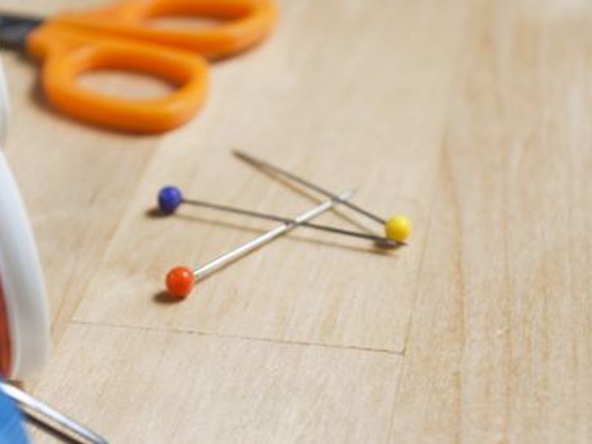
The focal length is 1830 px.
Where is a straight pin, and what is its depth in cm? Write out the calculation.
Pixel: (177, 200)
Edge pixels: (158, 196), (404, 245)
Size in pixels = sqrt((404 - 158)^2 + (245 - 196)^2) = 251 px
True size: about 3.3 cm
Depth = focal length * true size / size in pixels = 1830 * 3.3 / 251 = 24.1 cm
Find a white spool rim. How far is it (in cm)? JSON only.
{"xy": [5, 239], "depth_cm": 19.8}
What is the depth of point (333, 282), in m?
0.229
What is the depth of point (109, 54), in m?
0.266
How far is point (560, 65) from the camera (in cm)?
27.5
